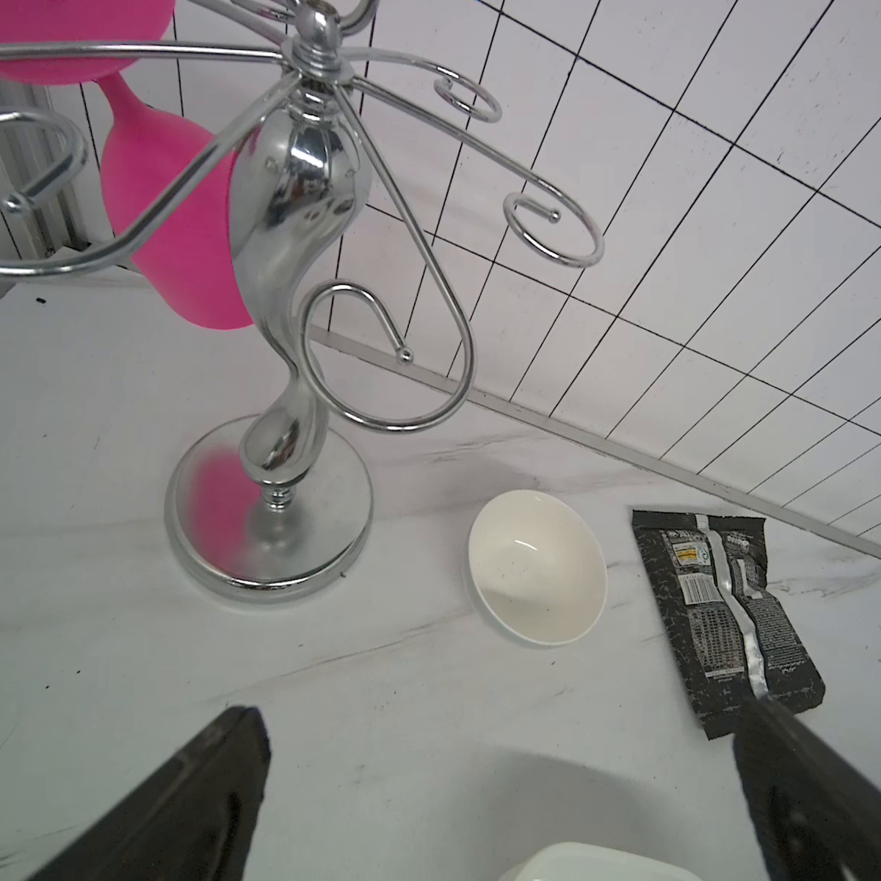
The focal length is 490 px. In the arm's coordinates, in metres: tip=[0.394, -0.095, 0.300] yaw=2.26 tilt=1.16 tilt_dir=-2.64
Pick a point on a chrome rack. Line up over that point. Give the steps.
Chrome rack: pixel (283, 305)
Going straight down, the gripper lands at: (308, 810)
Error right in the picture ≈ -0.072 m
Error up in the picture ≈ 0.171 m
Picture right, in the arm's axes = (cos(yaw), sin(yaw)) = (cos(2.26), sin(2.26)) = (-0.636, 0.772)
Picture up, in the arm's axes = (-sin(yaw), cos(yaw)) = (-0.772, -0.636)
Move = error right × picture right + error up × picture up = -0.072 × (-0.636, 0.772) + 0.171 × (-0.772, -0.636) = (-0.086, -0.164) m
New position = tip + move = (0.394, -0.095) + (-0.086, -0.164) = (0.308, -0.259) m
Distance to move = √((-0.086)² + (-0.164)²) = 0.185 m
Lined up already (within 0.02 m)? 0.185 ≥ 0.02, so no
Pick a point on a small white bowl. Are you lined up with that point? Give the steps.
Small white bowl: pixel (537, 575)
Going straight down, the gripper lands at: (308, 810)
Error right in the picture ≈ 0.159 m
Error up in the picture ≈ 0.162 m
Picture right, in the arm's axes = (cos(yaw), sin(yaw)) = (cos(2.26), sin(2.26)) = (-0.636, 0.772)
Picture up, in the arm's axes = (-sin(yaw), cos(yaw)) = (-0.772, -0.636)
Move = error right × picture right + error up × picture up = 0.159 × (-0.636, 0.772) + 0.162 × (-0.772, -0.636) = (-0.226, 0.020) m
New position = tip + move = (0.394, -0.095) + (-0.226, 0.020) = (0.168, -0.075) m
Distance to move = √((-0.226)² + 0.020²) = 0.227 m
Lined up (within 0.02 m)? 0.227 ≥ 0.02, so no
